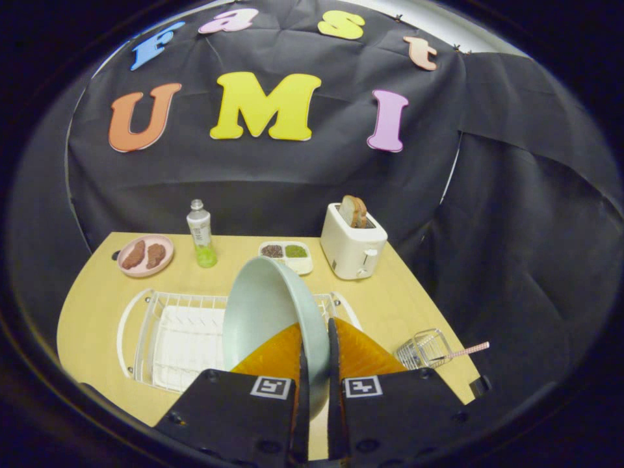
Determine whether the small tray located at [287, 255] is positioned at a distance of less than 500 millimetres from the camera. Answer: no
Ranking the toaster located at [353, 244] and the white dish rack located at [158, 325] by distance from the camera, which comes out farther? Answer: toaster
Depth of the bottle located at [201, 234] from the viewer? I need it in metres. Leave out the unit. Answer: 0.493
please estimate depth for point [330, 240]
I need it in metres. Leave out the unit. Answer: 0.636
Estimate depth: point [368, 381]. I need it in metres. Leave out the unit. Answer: 0.059
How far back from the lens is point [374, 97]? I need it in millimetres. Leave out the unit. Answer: 614
